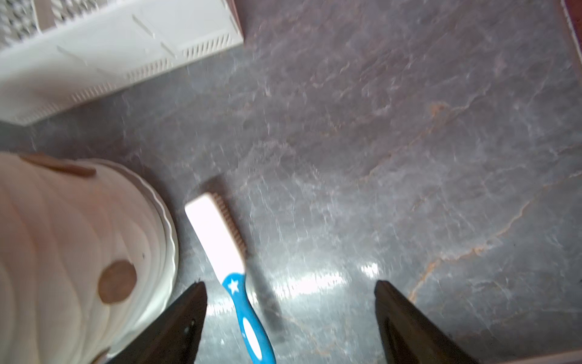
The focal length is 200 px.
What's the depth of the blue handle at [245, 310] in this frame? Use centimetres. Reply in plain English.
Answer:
The estimated depth of the blue handle at [245, 310] from the camera is 20.5cm.
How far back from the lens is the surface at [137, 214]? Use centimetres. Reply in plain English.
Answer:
The camera's distance to the surface at [137, 214] comes out to 20.8cm.
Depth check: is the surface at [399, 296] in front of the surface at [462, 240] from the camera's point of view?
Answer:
yep
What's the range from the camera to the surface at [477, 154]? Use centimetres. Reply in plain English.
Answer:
In camera coordinates, the surface at [477, 154] has a depth of 21.9cm.
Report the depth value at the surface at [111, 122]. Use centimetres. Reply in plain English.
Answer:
The estimated depth of the surface at [111, 122] from the camera is 27.0cm.
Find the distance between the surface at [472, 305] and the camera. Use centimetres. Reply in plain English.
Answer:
The surface at [472, 305] is at a depth of 21.4cm.
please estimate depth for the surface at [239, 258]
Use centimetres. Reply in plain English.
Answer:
Measured from the camera, the surface at [239, 258] is 21.6cm away.
